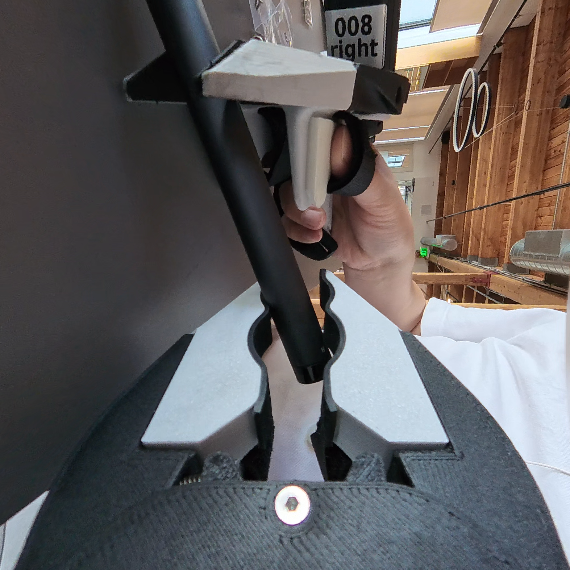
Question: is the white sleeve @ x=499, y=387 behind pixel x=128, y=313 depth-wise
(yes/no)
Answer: yes

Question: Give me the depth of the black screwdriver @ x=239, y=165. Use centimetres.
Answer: roughly 9.8 centimetres

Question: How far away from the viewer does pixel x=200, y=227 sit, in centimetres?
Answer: roughly 14.7 centimetres

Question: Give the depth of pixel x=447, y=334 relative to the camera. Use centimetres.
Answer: roughly 32.0 centimetres

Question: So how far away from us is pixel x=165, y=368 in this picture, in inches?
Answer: roughly 3.3 inches

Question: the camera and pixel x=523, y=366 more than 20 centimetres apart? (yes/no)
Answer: yes

